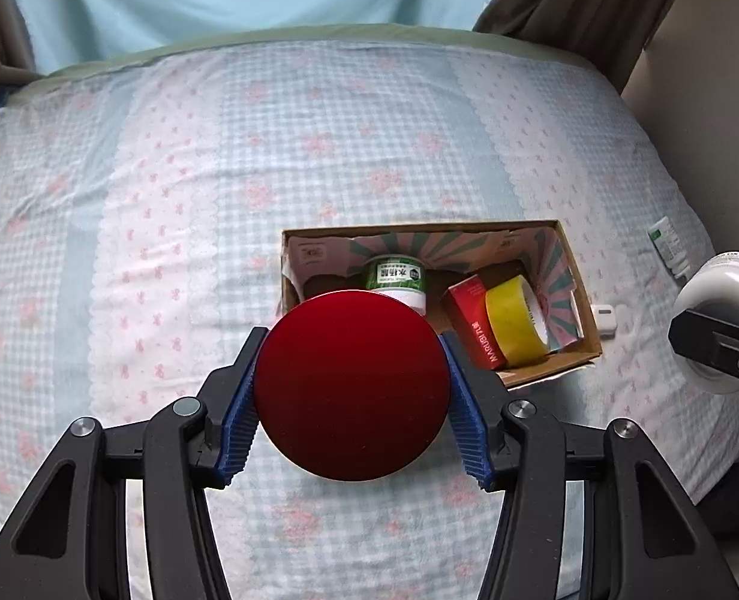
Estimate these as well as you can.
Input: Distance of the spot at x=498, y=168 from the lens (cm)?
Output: I'd say 52.1 cm.
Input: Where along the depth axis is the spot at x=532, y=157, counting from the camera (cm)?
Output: 54.0 cm, roughly.
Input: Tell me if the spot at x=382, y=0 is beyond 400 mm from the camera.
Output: yes
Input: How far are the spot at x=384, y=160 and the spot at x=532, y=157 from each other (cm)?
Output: It comes to 26.0 cm.
